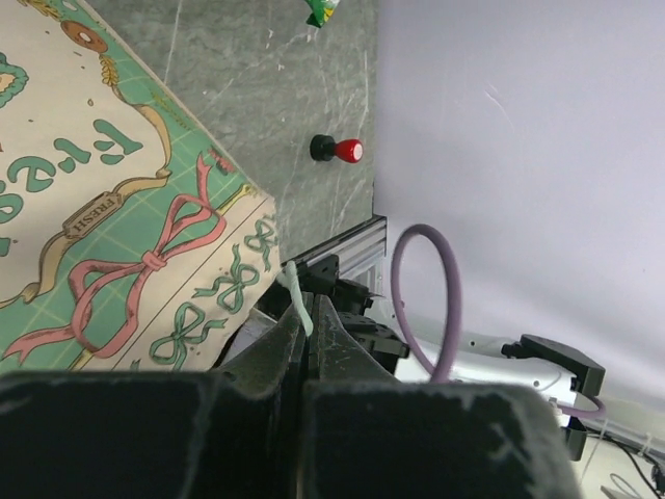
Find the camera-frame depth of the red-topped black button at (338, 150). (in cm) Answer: about 60.6 cm
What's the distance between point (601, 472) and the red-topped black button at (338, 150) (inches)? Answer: about 30.8 in
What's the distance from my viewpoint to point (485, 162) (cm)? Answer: about 72.3 cm
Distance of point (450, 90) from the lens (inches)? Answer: about 28.2 in
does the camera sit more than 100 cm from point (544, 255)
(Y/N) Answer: N
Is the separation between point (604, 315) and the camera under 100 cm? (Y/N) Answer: Y
